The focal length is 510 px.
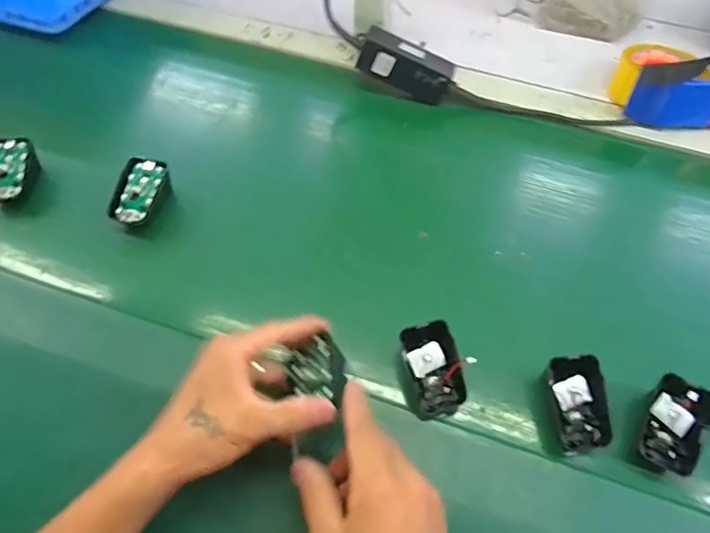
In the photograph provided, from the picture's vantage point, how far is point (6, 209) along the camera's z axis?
54.0cm

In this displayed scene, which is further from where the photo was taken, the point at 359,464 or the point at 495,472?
the point at 495,472

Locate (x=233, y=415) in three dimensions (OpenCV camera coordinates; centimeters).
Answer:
(-7.7, 9.4, 34.6)

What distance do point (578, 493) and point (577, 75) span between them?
0.518 metres

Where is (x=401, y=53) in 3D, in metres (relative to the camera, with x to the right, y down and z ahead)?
(0.056, -0.255, 0.576)

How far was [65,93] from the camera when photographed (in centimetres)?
70.7

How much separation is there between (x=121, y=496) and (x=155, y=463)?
25mm

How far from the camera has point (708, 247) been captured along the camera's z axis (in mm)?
533

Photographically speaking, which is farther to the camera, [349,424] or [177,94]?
[177,94]

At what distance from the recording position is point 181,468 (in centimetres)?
33.9

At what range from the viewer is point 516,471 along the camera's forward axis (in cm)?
39.6

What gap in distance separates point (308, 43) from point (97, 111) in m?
0.312

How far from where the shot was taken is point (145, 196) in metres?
0.515

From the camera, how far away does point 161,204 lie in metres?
0.536

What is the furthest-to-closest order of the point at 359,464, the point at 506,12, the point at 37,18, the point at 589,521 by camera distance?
1. the point at 506,12
2. the point at 37,18
3. the point at 589,521
4. the point at 359,464

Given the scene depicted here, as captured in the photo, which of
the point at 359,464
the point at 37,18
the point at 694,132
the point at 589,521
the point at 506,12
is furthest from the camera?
the point at 506,12

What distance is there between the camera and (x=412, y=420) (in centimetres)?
42.2

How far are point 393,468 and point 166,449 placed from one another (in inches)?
5.59

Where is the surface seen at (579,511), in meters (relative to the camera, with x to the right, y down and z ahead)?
(0.168, 0.179, 0.387)

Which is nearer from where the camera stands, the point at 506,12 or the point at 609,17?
the point at 609,17

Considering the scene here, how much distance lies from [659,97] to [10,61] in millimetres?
856

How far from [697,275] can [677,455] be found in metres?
0.235

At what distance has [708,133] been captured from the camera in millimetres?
590
